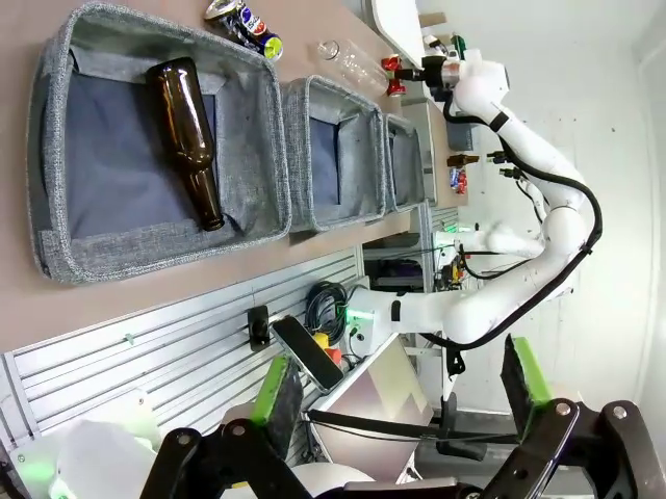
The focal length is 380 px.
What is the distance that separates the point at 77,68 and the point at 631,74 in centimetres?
374.4

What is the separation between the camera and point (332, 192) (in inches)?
28.36

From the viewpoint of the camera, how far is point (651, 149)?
93.72 inches

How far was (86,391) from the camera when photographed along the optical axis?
41.1 cm

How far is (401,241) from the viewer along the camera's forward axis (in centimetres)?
214.8

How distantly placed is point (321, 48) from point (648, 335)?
4065 millimetres

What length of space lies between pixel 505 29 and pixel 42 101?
3555 millimetres

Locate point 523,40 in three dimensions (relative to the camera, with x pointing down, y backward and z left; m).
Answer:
(-1.896, -2.641, -1.676)

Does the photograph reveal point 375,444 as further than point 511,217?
No

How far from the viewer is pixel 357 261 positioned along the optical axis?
1162 millimetres

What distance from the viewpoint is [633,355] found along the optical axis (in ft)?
9.646

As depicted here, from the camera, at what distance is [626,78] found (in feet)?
7.545

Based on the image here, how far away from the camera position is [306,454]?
830mm

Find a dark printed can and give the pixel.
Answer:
(246, 21)

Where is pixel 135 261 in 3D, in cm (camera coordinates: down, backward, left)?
(0.6, -33.4, 19.3)

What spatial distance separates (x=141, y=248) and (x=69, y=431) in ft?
0.933

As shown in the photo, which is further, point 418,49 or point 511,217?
point 511,217

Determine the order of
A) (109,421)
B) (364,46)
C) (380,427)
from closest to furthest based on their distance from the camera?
1. (109,421)
2. (380,427)
3. (364,46)
